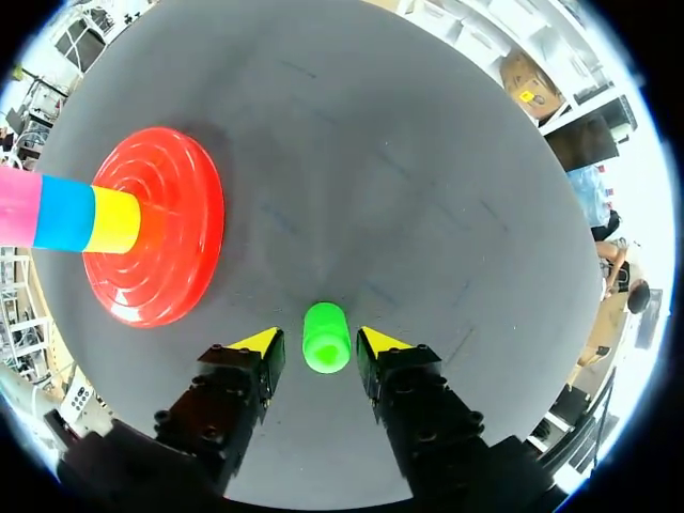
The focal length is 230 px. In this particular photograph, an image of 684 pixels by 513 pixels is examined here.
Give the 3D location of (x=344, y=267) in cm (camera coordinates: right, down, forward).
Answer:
(1.1, 1.2, 15.6)

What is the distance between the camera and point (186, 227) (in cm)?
13.0

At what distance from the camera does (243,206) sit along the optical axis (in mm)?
153

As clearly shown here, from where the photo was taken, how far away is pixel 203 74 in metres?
0.149

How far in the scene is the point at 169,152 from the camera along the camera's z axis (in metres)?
0.128

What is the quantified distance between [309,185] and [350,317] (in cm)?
9.9

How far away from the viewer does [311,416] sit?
0.155 meters

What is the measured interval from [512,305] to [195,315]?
287mm

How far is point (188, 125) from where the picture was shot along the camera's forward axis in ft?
0.492

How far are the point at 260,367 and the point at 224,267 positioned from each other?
0.311 feet

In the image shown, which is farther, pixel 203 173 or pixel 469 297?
pixel 469 297

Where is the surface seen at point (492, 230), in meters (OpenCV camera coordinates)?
(0.145, -0.017, 0.162)

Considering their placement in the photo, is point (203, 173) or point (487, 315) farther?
point (487, 315)

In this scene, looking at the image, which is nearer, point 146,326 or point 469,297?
point 146,326

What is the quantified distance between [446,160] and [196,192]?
0.634 feet

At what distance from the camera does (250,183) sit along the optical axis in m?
0.153

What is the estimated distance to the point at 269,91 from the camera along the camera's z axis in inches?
6.04

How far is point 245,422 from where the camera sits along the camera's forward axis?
54mm

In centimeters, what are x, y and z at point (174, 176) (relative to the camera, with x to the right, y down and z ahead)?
(-11.0, -5.2, 12.8)

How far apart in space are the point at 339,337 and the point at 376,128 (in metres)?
0.151

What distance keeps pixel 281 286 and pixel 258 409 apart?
94mm
